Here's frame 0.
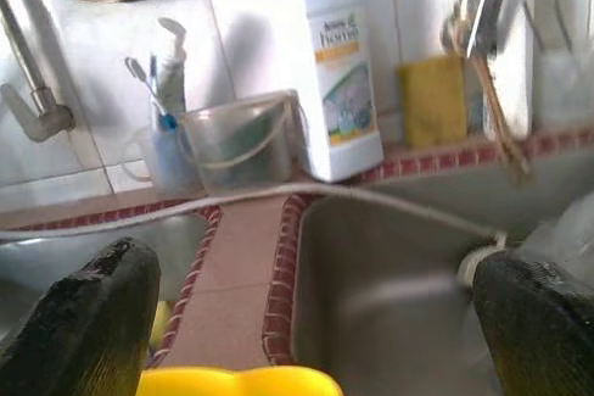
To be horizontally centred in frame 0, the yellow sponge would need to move left.
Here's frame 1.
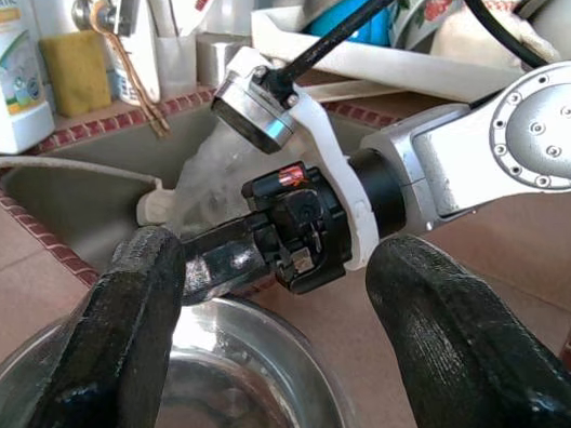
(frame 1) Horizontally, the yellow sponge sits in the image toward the left.
